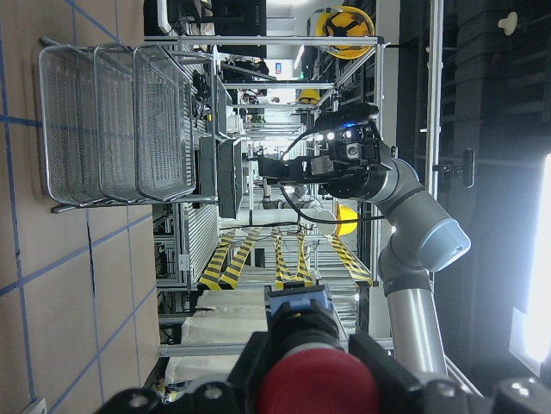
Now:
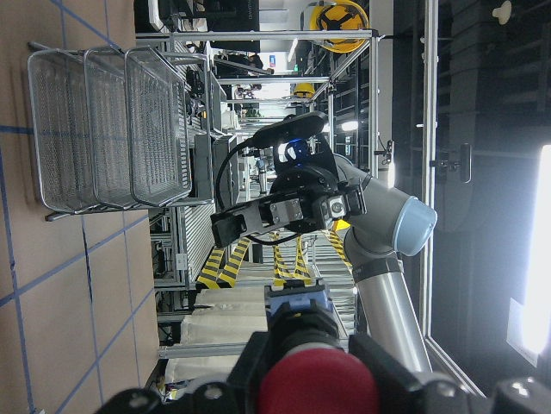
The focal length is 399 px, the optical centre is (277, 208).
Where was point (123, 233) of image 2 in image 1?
[127, 229]
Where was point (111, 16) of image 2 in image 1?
[120, 17]
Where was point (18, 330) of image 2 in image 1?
[22, 318]
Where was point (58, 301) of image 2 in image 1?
[62, 292]
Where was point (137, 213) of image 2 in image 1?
[141, 209]
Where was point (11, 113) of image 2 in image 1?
[21, 106]
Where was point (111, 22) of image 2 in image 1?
[120, 23]
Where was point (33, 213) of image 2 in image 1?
[39, 204]
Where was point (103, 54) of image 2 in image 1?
[112, 52]
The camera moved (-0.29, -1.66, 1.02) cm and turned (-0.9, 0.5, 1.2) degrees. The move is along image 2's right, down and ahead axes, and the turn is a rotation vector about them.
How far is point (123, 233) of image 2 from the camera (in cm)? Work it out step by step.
In image 1: (127, 229)
Lens distortion: small
Without the rotation = (127, 229) rotated by (0.9, -0.5, -1.2) degrees = (124, 226)
Parallax in y = 226 - 233 = -7 px, too small to triangulate
Estimated depth ≈ 105.0 cm
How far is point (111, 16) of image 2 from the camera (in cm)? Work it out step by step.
In image 1: (120, 17)
Lens distortion: small
Without the rotation = (120, 17) rotated by (0.9, -0.5, -1.2) degrees = (111, 12)
Parallax in y = 12 - 16 = -4 px, too small to triangulate
Estimated depth ≈ 101.2 cm
